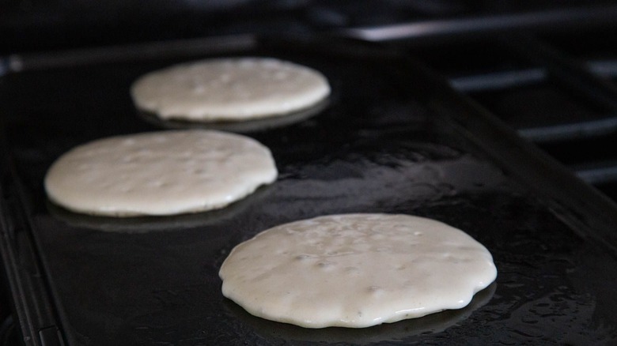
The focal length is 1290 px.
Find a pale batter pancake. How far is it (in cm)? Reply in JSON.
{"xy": [357, 271], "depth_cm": 55.7}
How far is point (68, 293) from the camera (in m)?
0.561
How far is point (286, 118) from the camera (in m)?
0.752
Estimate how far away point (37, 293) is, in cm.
56.1
